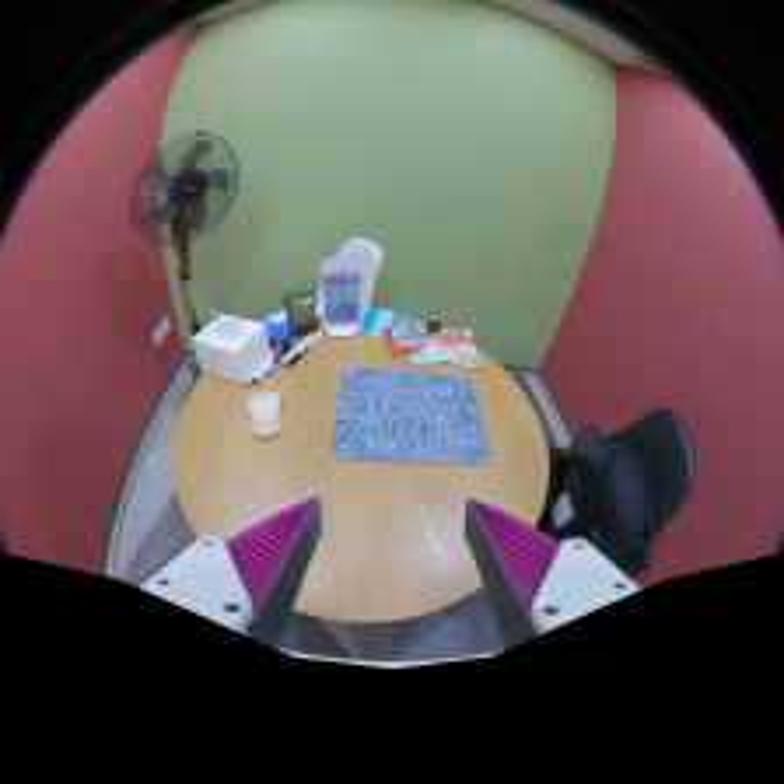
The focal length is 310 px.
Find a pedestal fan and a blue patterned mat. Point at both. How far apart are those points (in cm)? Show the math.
Pedestal fan: at (183, 190), depth ≈ 65.1 cm
Blue patterned mat: at (418, 421), depth ≈ 60.7 cm
Offset across the image ≈ 103.9 cm
Depth offset = 65.1 − 60.7 = 4.4 cm
Straight-line distance = √(offset across the image² + depth offset²) = √(103.9² + 4.4²) = 104.0 cm
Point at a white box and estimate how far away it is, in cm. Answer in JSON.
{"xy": [232, 344], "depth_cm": 57.3}
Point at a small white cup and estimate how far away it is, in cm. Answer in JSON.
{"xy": [264, 411], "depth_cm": 53.1}
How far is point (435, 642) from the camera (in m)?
0.791
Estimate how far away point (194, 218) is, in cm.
82.2
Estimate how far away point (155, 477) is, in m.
1.078
